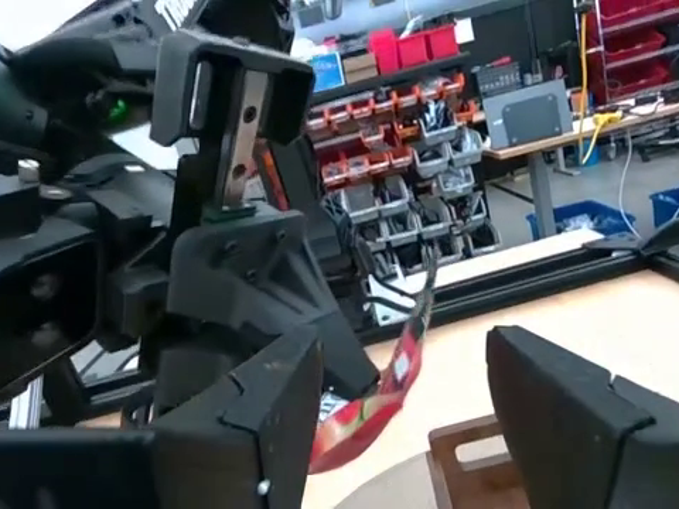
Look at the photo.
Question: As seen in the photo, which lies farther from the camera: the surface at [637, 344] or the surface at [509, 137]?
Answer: surface at [509, 137]

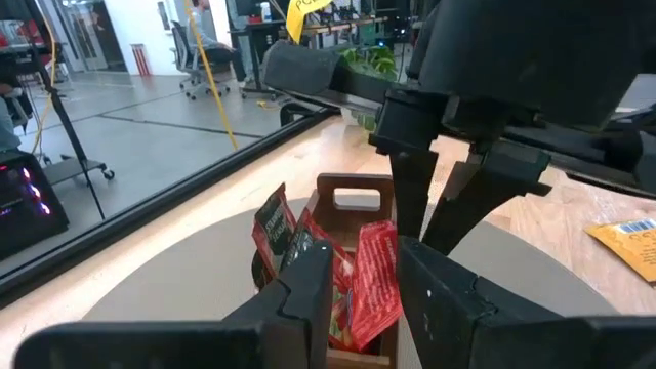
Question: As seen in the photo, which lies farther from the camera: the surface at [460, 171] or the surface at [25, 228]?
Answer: surface at [25, 228]

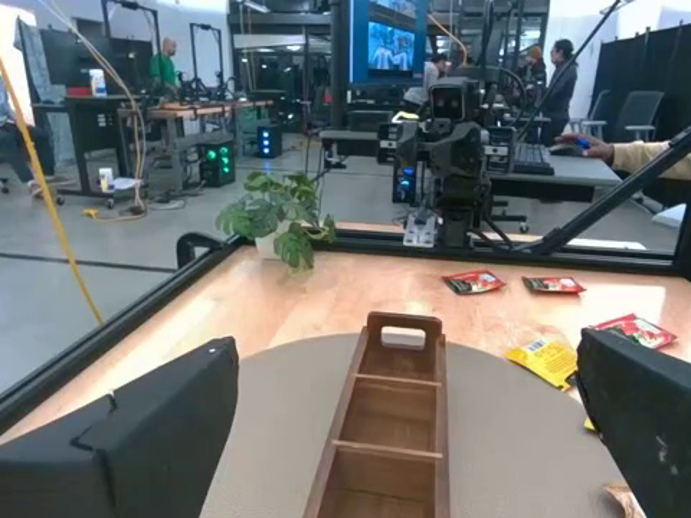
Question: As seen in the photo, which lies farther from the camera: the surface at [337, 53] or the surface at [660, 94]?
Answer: surface at [660, 94]

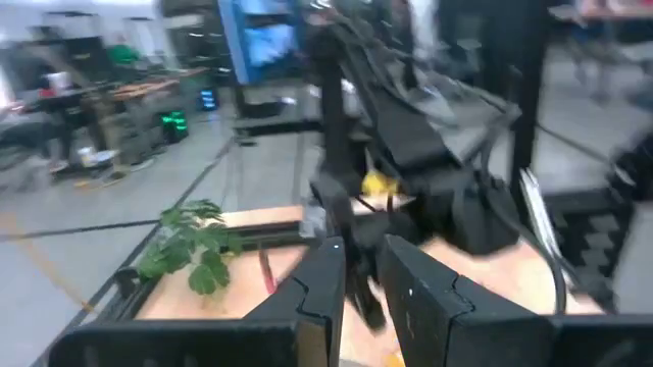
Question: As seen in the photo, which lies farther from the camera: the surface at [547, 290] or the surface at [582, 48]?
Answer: surface at [582, 48]

